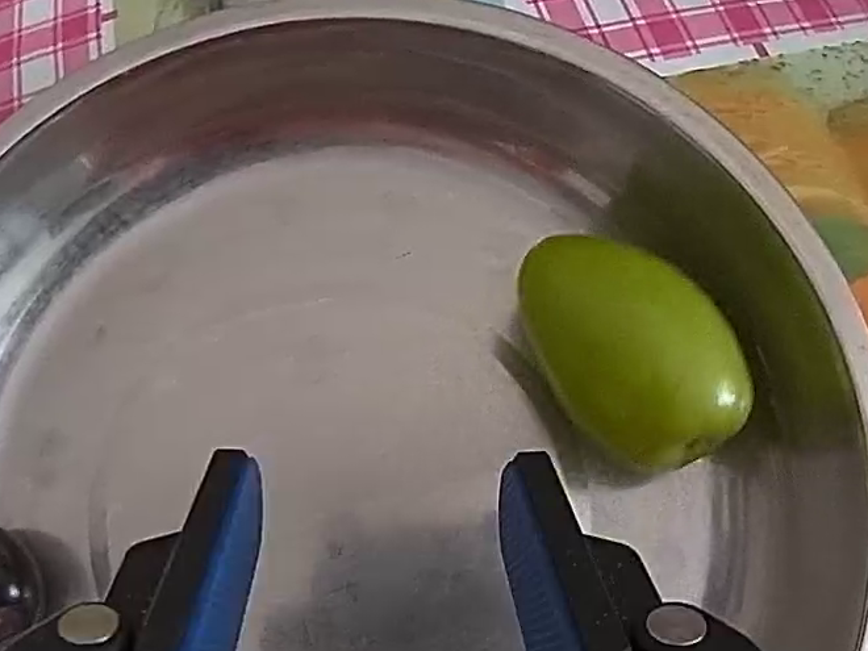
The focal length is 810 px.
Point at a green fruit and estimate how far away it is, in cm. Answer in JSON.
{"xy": [634, 351], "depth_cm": 15.3}
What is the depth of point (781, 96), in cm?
20.0
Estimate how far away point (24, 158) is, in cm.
18.1
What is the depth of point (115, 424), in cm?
18.5
